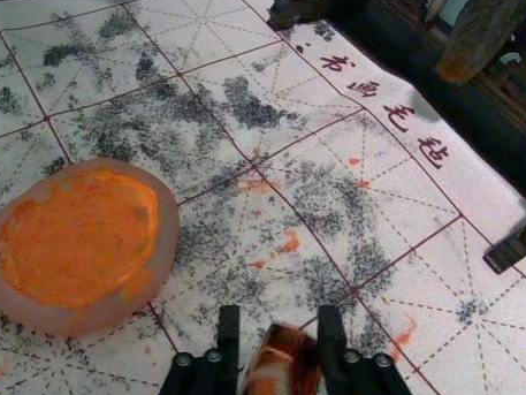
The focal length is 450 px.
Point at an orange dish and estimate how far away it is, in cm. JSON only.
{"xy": [78, 249], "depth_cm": 23.3}
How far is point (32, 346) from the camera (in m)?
0.216
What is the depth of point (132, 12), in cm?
37.6
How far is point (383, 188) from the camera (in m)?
0.296
